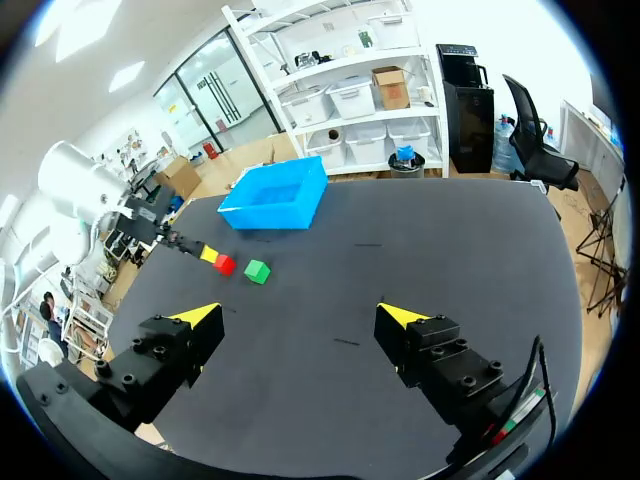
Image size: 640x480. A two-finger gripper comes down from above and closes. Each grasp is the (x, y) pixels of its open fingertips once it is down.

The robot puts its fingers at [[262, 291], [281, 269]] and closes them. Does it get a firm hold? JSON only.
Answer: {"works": false, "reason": "misses"}

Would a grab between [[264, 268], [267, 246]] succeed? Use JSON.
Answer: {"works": false, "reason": "finger_hits_object"}

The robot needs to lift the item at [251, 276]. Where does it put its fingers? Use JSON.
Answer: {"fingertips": [[252, 286], [268, 264]]}

